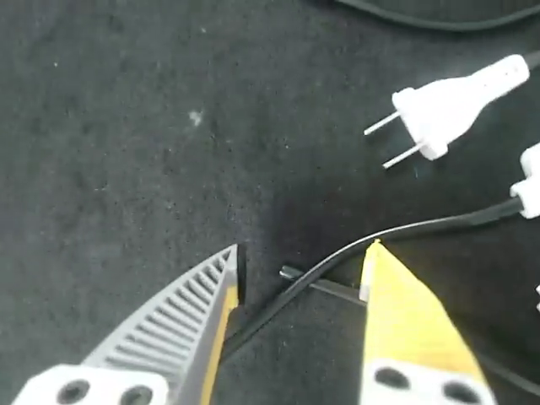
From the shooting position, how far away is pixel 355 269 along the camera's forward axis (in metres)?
0.14

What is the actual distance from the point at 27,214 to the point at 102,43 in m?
0.07

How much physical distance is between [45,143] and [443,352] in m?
0.14

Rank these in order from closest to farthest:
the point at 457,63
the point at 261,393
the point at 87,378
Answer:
1. the point at 87,378
2. the point at 457,63
3. the point at 261,393

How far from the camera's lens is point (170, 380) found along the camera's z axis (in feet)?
0.24

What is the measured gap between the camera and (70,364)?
155mm

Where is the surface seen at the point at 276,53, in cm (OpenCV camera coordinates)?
(0.5, -4.9, 13.1)

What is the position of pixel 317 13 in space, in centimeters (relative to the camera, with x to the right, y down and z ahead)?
(1.9, -6.1, 12.8)

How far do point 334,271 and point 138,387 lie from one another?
8.5 cm

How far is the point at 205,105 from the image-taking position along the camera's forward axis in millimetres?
136

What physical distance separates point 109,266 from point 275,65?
0.318ft

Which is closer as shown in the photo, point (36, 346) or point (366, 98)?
point (366, 98)

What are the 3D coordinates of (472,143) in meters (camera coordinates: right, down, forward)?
(0.070, -0.018, 0.129)

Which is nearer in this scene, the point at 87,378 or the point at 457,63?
the point at 87,378

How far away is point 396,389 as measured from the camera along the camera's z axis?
0.07m

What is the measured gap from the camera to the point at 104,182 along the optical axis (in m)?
0.14

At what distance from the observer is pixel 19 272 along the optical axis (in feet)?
0.50

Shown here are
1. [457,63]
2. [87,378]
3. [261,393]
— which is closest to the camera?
[87,378]

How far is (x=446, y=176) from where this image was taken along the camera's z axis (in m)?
0.13

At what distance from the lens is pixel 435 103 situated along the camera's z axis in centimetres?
11.7

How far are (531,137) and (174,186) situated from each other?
12.3cm
